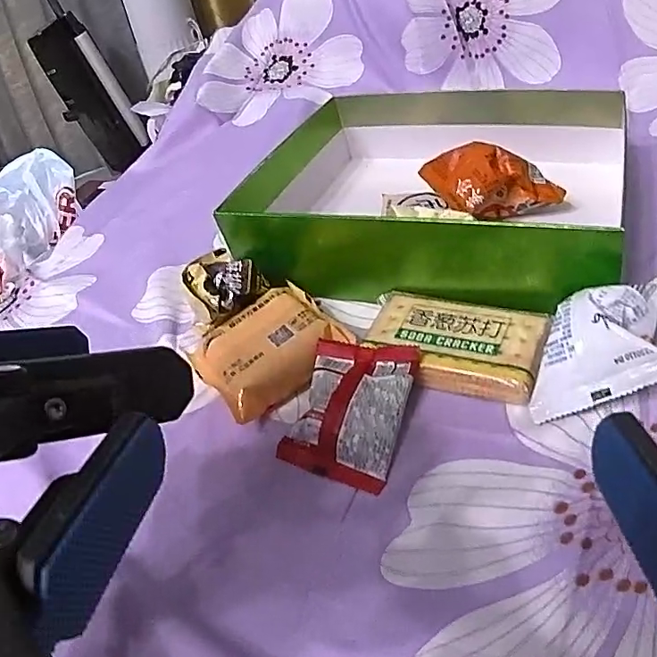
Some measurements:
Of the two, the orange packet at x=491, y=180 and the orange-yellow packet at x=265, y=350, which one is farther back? The orange packet is the farther one.
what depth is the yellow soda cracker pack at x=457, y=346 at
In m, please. The depth is 0.296 m.
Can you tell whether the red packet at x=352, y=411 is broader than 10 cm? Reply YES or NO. NO
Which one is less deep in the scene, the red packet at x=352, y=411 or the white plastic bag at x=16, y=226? The closer one is the red packet.
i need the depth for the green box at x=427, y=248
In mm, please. 316 mm or so.
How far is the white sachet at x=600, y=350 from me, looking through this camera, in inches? It's about 9.5 in away.
